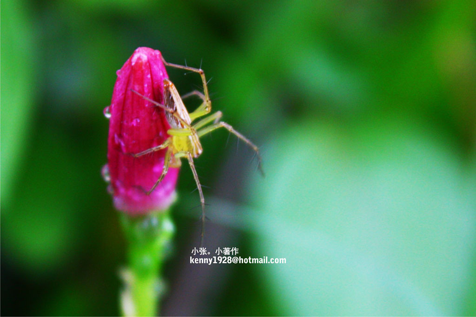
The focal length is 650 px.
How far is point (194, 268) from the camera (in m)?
0.06
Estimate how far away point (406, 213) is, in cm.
6.8
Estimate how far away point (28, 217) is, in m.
0.06
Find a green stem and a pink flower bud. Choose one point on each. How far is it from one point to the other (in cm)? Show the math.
Green stem: at (144, 261), depth ≈ 5.0 cm
Pink flower bud: at (139, 135), depth ≈ 4.3 cm
Offset in the image plane ≈ 1.0 cm
Depth offset = 5.0 - 4.3 = 0.7 cm
Distance = sqrt(offset in the image plane^2 + depth offset^2) = sqrt(1.0^2 + 0.7^2) = 1.2 cm
